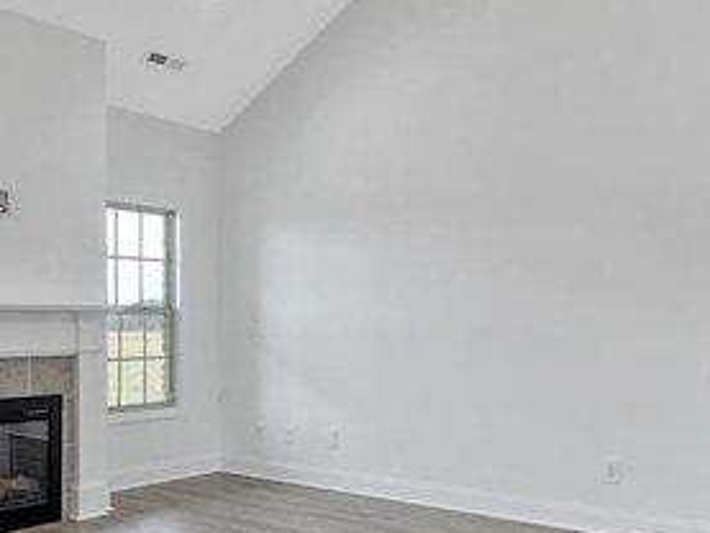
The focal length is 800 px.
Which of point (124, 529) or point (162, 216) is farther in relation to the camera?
point (162, 216)

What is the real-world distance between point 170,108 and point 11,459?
2.92 m

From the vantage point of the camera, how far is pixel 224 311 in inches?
264

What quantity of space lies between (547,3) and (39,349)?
3814mm

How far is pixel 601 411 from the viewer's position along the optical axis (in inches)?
187

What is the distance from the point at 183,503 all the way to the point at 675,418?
10.6 ft

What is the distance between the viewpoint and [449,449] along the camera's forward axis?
17.5ft

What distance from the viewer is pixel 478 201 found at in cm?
534

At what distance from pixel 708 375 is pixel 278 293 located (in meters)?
3.22

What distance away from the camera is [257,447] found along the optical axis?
6359mm

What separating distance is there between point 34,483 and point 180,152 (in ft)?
9.40

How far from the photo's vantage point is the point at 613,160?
4.82 metres

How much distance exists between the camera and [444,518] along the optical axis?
5.00 m

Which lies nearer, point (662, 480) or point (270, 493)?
point (662, 480)

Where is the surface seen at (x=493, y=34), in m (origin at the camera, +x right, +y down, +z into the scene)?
(0.89, -1.49, 5.35)

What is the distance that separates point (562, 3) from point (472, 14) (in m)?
0.62

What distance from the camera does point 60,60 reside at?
5.09m

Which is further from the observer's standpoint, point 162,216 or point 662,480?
point 162,216

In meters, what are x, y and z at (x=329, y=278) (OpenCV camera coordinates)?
(-0.20, 0.10, 6.05)

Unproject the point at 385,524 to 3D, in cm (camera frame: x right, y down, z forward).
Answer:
(19, 162, 487)

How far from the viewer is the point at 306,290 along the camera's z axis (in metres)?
6.17
